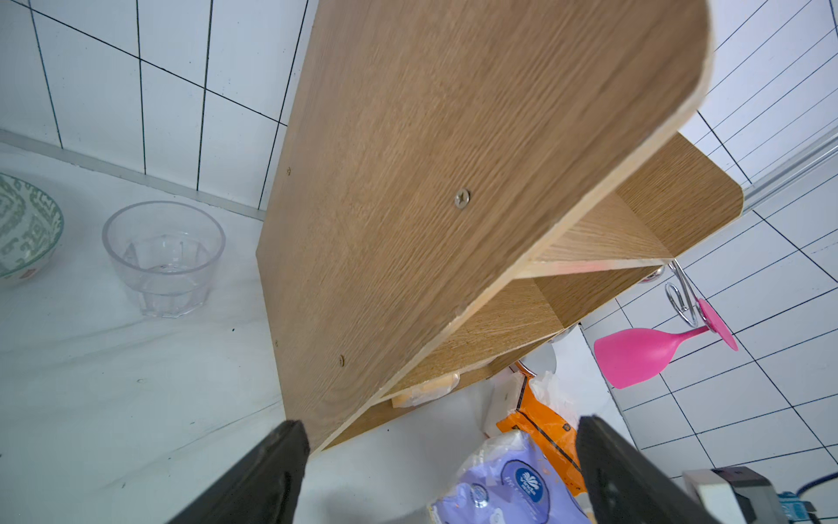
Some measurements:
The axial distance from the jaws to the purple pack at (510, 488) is 0.070 m.
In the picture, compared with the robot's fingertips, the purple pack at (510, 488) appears lower.
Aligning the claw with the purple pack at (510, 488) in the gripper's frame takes 0.063 m right and 0.166 m down.
